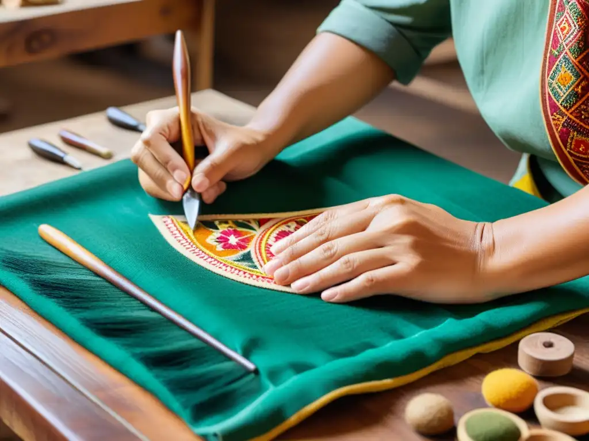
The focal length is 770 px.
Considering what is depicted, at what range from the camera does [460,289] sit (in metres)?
0.67

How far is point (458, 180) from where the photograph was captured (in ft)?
3.05

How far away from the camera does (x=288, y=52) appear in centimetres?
338

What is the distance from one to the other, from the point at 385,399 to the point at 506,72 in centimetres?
48

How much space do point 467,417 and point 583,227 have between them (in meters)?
0.24

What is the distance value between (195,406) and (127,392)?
6 cm

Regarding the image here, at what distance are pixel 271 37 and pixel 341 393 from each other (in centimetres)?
320

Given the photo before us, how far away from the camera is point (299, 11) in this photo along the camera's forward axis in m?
4.03

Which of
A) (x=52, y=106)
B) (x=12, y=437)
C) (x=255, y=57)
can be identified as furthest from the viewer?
(x=255, y=57)

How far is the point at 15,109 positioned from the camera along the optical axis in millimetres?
2754

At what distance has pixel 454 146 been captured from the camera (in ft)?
8.58

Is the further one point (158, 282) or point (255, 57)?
point (255, 57)

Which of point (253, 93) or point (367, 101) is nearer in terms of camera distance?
point (367, 101)

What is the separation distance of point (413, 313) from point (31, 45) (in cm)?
104

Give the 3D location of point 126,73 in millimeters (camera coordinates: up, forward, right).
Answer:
(597, 3115, -684)

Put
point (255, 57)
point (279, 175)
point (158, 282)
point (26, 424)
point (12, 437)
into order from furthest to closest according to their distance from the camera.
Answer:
point (255, 57) → point (12, 437) → point (279, 175) → point (158, 282) → point (26, 424)

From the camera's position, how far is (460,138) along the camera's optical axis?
8.84ft

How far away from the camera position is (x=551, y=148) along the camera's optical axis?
85 centimetres

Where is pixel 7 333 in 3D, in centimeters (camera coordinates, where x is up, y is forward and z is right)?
(-9, 63, -24)

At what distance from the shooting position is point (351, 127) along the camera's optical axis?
1050mm

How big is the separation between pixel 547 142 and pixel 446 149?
1.75m

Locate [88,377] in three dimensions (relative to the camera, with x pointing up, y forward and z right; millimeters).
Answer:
(-120, 584, -157)
